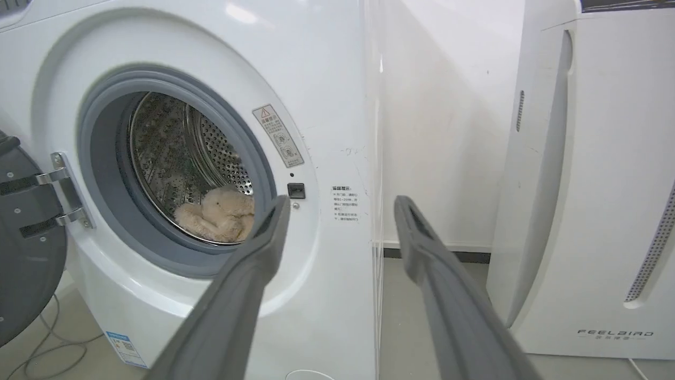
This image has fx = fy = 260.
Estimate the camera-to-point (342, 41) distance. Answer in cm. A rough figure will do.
The camera is 26 centimetres from point (342, 41).
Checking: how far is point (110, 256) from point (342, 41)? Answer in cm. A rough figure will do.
It's about 57 centimetres.
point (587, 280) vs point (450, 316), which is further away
Point (587, 280) is the farther one.
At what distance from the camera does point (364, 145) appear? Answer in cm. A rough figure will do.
It's about 29 centimetres away.
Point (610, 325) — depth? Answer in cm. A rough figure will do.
Depth: 51 centimetres.
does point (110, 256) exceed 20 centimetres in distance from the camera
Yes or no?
Yes.
